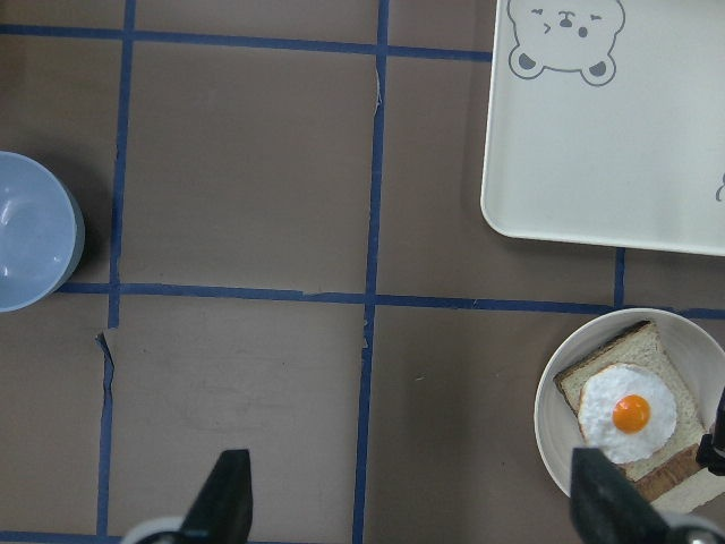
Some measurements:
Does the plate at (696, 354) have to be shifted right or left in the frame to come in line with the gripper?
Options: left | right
left

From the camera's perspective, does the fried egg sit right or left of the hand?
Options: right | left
right

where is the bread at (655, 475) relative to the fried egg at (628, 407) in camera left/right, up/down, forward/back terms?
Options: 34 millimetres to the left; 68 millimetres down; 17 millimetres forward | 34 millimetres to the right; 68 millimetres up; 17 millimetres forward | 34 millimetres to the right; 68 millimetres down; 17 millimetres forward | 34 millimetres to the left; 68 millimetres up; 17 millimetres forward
34 millimetres to the right; 68 millimetres down; 17 millimetres forward

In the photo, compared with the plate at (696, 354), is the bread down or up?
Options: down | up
down

